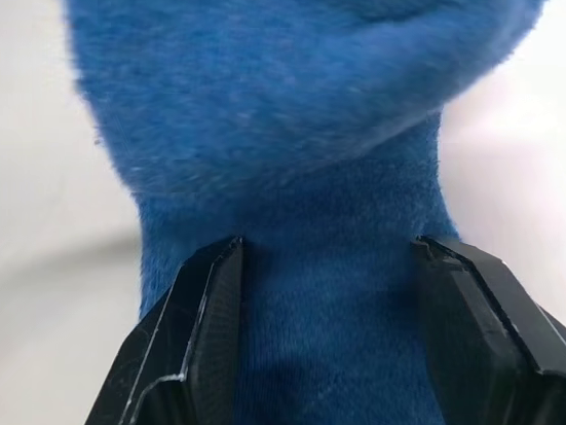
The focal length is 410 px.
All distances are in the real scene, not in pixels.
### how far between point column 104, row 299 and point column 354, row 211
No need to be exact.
approximately 6 cm

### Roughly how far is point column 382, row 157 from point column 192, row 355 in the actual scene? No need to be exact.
approximately 6 cm

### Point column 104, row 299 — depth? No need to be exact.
approximately 10 cm

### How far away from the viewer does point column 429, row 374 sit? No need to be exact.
approximately 8 cm

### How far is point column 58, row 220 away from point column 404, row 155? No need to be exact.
approximately 9 cm

